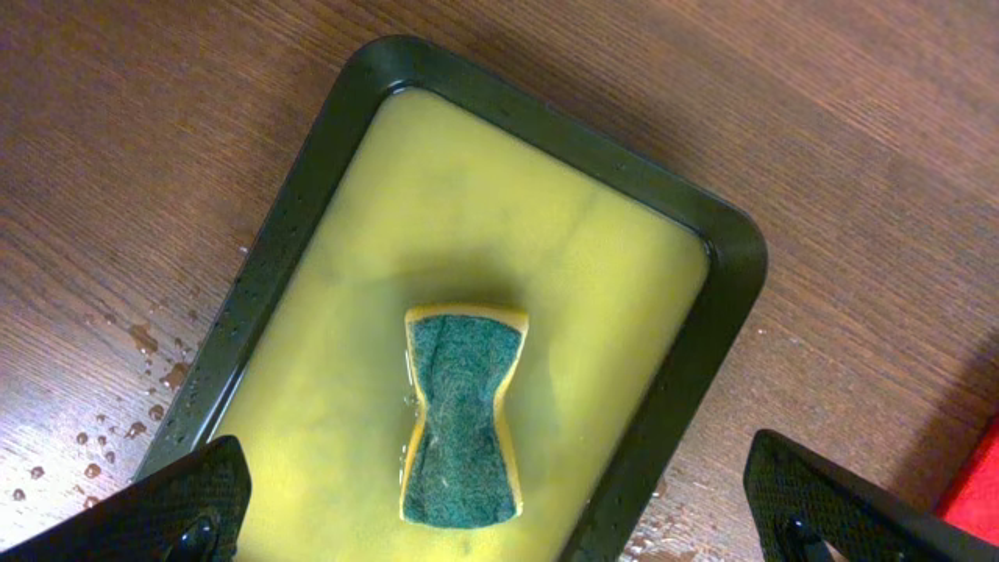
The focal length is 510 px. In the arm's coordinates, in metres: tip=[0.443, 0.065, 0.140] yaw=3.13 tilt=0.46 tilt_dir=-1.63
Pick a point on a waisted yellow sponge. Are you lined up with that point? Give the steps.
Waisted yellow sponge: pixel (462, 414)
Going straight down, the gripper lands at: (491, 364)
Offset right in the image ≈ -0.012 m
Offset up in the image ≈ -0.020 m
Image right, in the arm's axes = (cos(yaw), sin(yaw)) = (cos(3.13), sin(3.13)) = (-1.000, 0.012)
Image up, in the arm's axes = (-sin(yaw), cos(yaw)) = (-0.012, -1.000)
Move = offset right × image right + offset up × image up = -0.012 × (-1.000, 0.012) + (-0.020) × (-0.012, -1.000) = (0.012, 0.020) m
Target = tip + move = (0.443, 0.065) + (0.012, 0.020) = (0.455, 0.085) m
Length of the move = √(0.012² + 0.020²) = 0.023 m
Lined up (within 0.02 m)? 0.023 ≥ 0.02, so no
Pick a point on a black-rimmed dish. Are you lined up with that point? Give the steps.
Black-rimmed dish: pixel (297, 234)
Going straight down, the gripper lands at: (491, 364)
Offset right in the image ≈ -0.086 m
Offset up in the image ≈ 0.055 m
Image right, in the arm's axes = (cos(yaw), sin(yaw)) = (cos(3.13), sin(3.13)) = (-1.000, 0.012)
Image up, in the arm's axes = (-sin(yaw), cos(yaw)) = (-0.012, -1.000)
Move = offset right × image right + offset up × image up = -0.086 × (-1.000, 0.012) + 0.055 × (-0.012, -1.000) = (0.085, -0.056) m
Target = tip + move = (0.443, 0.065) + (0.085, -0.056) = (0.528, 0.009) m
Length of the move = √(0.085² + (-0.056)²) = 0.102 m
Lined up (within 0.02 m)? 0.102 ≥ 0.02, so no
